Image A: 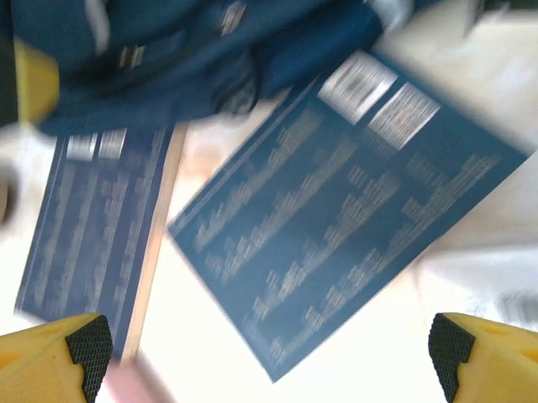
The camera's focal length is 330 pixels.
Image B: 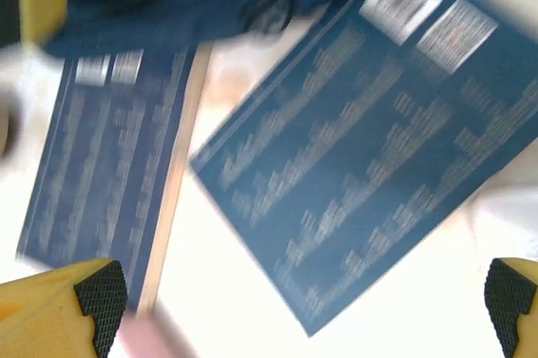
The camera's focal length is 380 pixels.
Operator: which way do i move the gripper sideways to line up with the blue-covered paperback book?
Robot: right
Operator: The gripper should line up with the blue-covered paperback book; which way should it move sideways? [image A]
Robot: right
